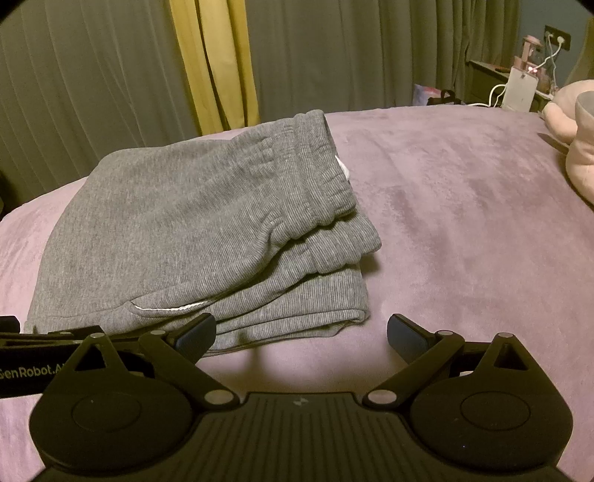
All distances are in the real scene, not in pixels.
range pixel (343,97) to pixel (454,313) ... 115.4 centimeters
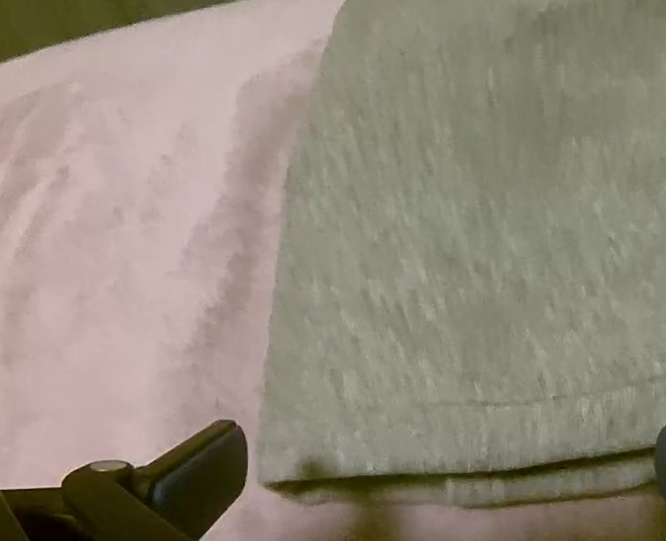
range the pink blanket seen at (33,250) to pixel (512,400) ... 30.2 centimeters
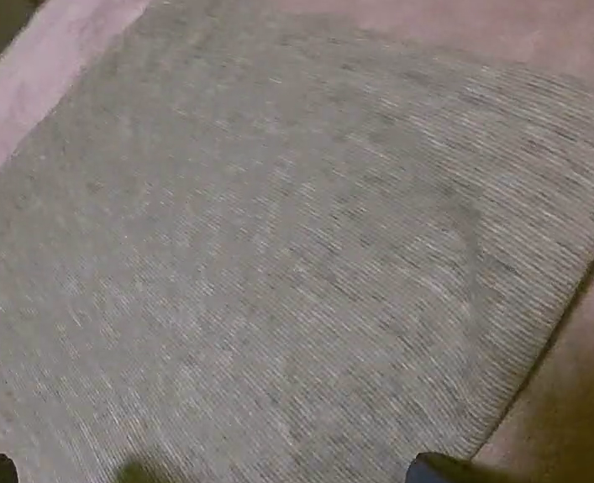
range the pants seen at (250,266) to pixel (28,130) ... 21.3 centimeters
